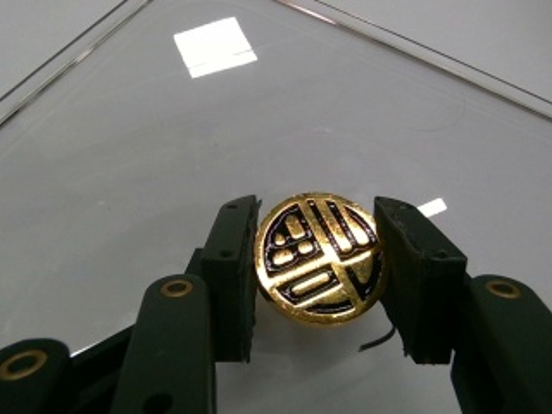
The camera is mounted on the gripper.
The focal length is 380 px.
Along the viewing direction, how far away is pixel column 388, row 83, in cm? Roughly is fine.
About 17 centimeters
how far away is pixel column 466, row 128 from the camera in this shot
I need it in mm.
About 158 millimeters
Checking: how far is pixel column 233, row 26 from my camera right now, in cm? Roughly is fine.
About 17 centimeters
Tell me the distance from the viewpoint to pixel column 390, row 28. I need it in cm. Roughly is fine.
About 18 centimeters
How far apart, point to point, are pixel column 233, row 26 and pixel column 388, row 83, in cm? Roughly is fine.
About 8 centimeters
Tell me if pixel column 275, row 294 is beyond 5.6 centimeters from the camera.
Yes
